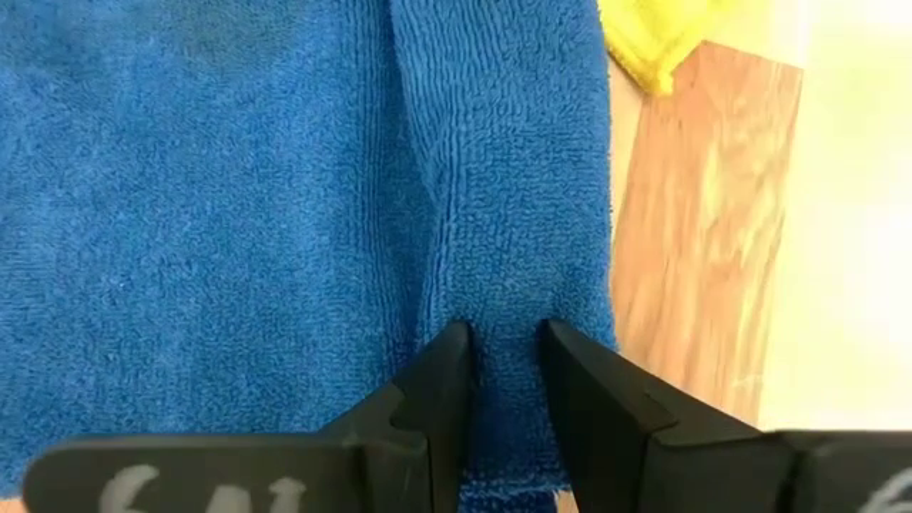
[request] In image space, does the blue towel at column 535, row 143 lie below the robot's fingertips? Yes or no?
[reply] no
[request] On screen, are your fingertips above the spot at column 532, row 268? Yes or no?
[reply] no
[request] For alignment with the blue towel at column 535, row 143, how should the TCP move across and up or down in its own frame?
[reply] right 0.8 cm and up 4.4 cm
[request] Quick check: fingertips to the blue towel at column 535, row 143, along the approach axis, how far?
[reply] around 1.6 cm
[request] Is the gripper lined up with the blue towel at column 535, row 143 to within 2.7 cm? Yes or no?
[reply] no
